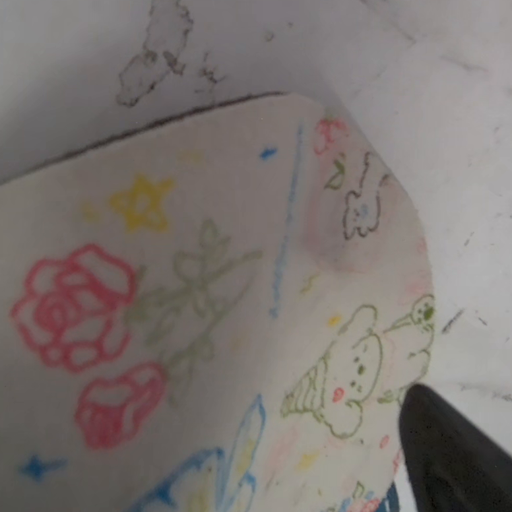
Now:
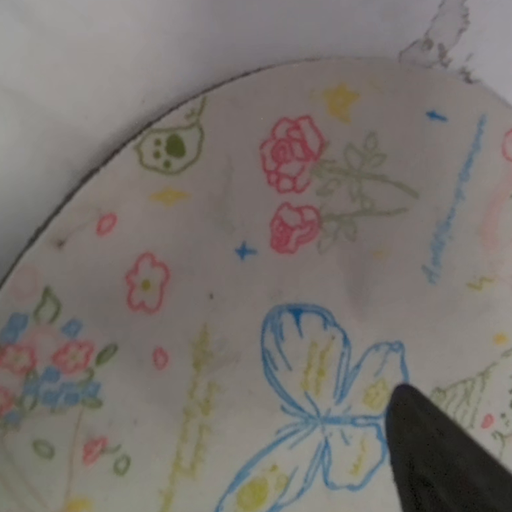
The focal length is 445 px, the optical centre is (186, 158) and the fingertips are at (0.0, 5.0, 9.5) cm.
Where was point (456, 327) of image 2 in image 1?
[295, 335]
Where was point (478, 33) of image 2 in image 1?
[208, 28]
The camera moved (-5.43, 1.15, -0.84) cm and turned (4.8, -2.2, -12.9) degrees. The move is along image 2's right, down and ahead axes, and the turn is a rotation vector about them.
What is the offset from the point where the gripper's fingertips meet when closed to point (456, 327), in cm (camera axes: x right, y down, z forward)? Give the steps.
Match in image 1: (295, 335)
Lens distortion: small
Without the rotation = (295, 335) rotated by (-4.8, 2.2, 12.9) degrees = (269, 404)
Shift in x = 269 − 456 = -187 px
Pixels from centre = 269 − 186 = 83 px
Depth = (focal length × move right − pixels from centre × move ahead) ÷ shift = (445 × (-5.43) − 83 × (-0.84)) ÷ (-187) = (-2416.35 − (-69.72)) ÷ (-187) = -2346.63 ÷ (-187) = 12.5 cm
Right of the camera ≈ 7.6 cm
Down from the camera ≈ 4.5 cm
Offset = (right, down, depth) − fingertips = (7.6, 4.5, 12.5) − (0.0, 5.0, 9.5) = (7.6, -0.5, 3.0) cm
Would the fingertips close on that exact spot? no
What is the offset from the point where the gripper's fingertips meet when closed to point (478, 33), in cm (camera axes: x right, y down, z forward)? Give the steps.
Match in image 1: (208, 28)
Lens distortion: small
Without the rotation = (208, 28) rotated by (-4.8, 2.2, 12.9) degrees = (248, 77)
Shift in x = 248 − 478 = -230 px
Pixels from centre = 248 − 186 = 62 px
Depth = (focal length × move right − pixels from centre × move ahead) ÷ shift = (445 × (-5.43) − 62 × (-0.84)) ÷ (-230) = (-2416.35 − (-52.08)) ÷ (-230) = -2364.27 ÷ (-230) = 10.3 cm
Right of the camera ≈ 6.8 cm
Down from the camera ≈ -2.7 cm
Offset = (right, down, depth) − fingertips = (6.8, -2.7, 10.3) − (0.0, 5.0, 9.5) = (6.8, -7.7, 0.8) cm
Would the fingertips close on that exact spot? no
